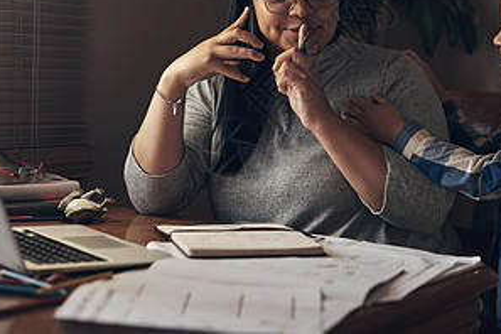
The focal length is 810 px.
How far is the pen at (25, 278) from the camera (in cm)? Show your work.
Opposite edges: (0, 271), (49, 286)
True span parallel to the image plane ~ 6.7 cm
Span in the image = sqrt((49 - 0)**2 + (286 - 271)**2) = 51 px
Distance from the camera = focal length * true span / span in the image = 810 * 6.7 / 51 = 106.4 cm
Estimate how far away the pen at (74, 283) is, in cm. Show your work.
Opposite edges: (36, 293), (112, 272)
True span parallel to the image plane ~ 9.7 cm
Span in the image = sqrt((112 - 36)**2 + (293 - 272)**2) = 79 px
Distance from the camera = focal length * true span / span in the image = 810 * 9.7 / 79 = 99.5 cm
